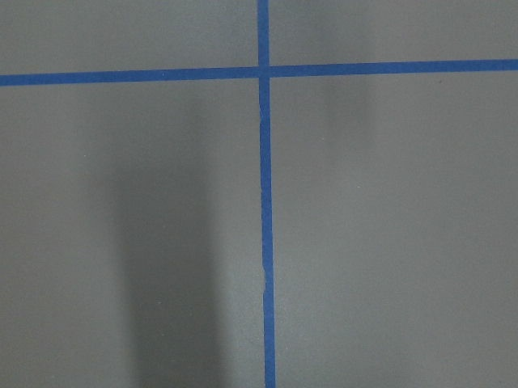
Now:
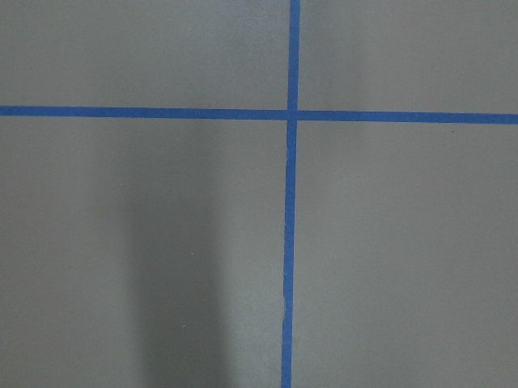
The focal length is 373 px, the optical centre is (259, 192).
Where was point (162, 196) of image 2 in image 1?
[129, 167]
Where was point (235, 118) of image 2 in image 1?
[203, 78]
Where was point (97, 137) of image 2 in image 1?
[56, 106]
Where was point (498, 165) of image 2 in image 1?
[491, 116]
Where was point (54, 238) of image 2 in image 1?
[19, 216]
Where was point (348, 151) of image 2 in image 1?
[326, 108]
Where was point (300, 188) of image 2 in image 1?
[276, 151]
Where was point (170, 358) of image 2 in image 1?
[148, 336]
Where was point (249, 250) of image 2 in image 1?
[225, 220]
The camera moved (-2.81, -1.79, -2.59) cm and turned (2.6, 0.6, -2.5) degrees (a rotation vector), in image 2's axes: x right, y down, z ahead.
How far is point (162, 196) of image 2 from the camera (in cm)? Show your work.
In image 1: (129, 167)
Lens distortion: small
Without the rotation = (129, 167) rotated by (-2.6, -0.6, 2.5) degrees = (126, 178)
Parallax in x = 126 − 162 = -36 px
Pixels from centre = 126 − 259 = -133 px
Depth = (focal length × move right − pixels from centre × move ahead) / parallax = (373 × (-2.81) − (-133) × (-2.59)) / (-36) = (-1048.13 − 344.47) / (-36) = -1392.6 / (-36) = 38.7 cm
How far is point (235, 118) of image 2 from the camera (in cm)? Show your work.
In image 1: (203, 78)
Lens distortion: small
Without the rotation = (203, 78) rotated by (-2.6, -0.6, 2.5) degrees = (204, 94)
Parallax in x = 204 − 235 = -31 px
Pixels from centre = 204 − 259 = -55 px
Depth = (focal length × move right − pixels from centre × move ahead) / parallax = (373 × (-2.81) − (-55) × (-2.59)) / (-31) = (-1048.13 − 142.45) / (-31) = -1190.58 / (-31) = 38.4 cm
